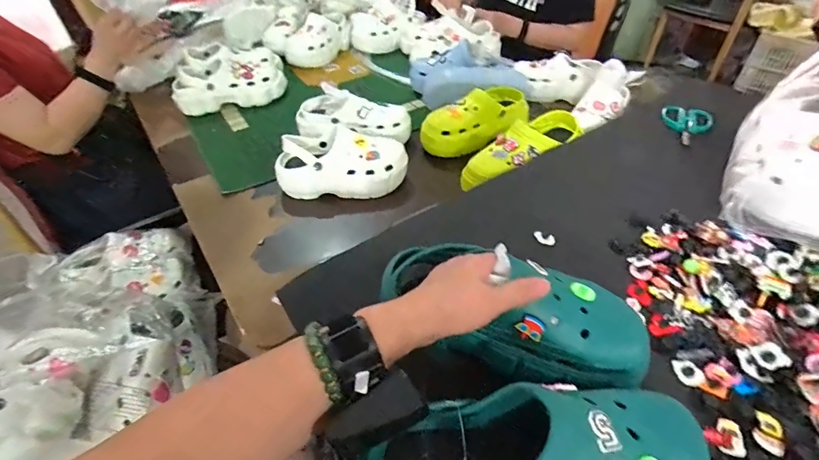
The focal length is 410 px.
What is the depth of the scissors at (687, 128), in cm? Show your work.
Edge pixels: (661, 119), (714, 119)
Physical size across the view: about 9.9 cm
Apparent size = 714 - 661 = 53 px
Distance = focal length * physical size / apparent size = 410 * 9.9 / 53 = 76.6 cm
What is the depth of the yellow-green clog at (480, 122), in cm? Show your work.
Edge pixels: (423, 147), (524, 94)
Physical size across the view: about 24.8 cm
Apparent size = sqrt((524 - 423)^2 + (147 - 94)^2) = 114 px
Distance = focal length * physical size / apparent size = 410 * 24.8 / 114 = 89.2 cm
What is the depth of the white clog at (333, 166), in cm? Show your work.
Edge pixels: (275, 161), (408, 161)
Physical size across the view: about 26.1 cm
Apparent size = 408 - 275 = 133 px
Distance = focal length * physical size / apparent size = 410 * 26.1 / 133 = 80.5 cm
